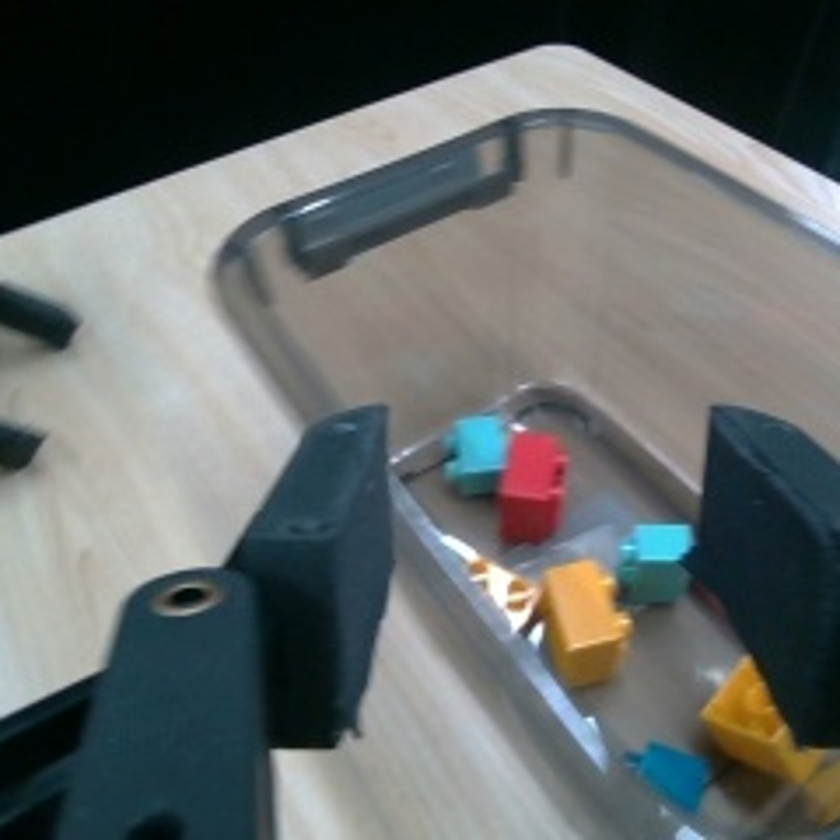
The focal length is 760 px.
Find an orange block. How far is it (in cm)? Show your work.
Pixel: (586, 621)
Opposite edges: (573, 565), (603, 684)
Apparent size = sqrt((603 - 573)^2 + (684 - 565)^2) = 123 px
Real size: about 4.2 cm
Depth = focal length * real size / apparent size = 760 * 4.2 / 123 = 26.0 cm
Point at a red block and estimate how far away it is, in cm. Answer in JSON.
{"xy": [533, 484], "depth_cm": 28.9}
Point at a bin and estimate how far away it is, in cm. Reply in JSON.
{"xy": [411, 194], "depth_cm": 27.4}
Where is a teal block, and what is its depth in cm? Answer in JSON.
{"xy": [652, 561], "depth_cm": 26.6}
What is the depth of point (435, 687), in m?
0.275
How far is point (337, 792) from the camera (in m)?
0.253
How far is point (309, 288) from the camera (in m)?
0.267
